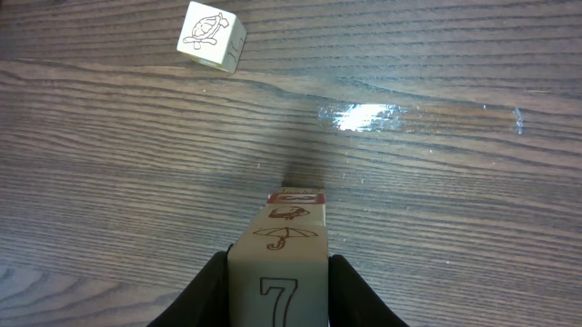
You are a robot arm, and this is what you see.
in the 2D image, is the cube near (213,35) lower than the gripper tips No
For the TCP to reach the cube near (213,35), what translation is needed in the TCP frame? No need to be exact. Left: 5 cm, up: 7 cm and forward: 12 cm
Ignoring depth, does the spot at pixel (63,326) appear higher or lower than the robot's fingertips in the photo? Lower
